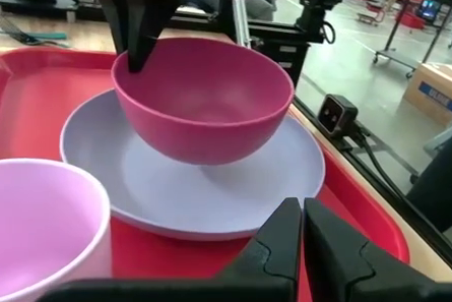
how much do i slide the jaws over and up or down so they're lined up on the cup at pixel <17, 238>
Left 164 millimeters, then down 56 millimeters.
Can you tell me the distance from the gripper's fingers to the plate at pixel <251, 180>?
239 millimeters.
How far is the cup at pixel <17, 238> in front of your fingers, counting only the direction they point?
70 millimeters.
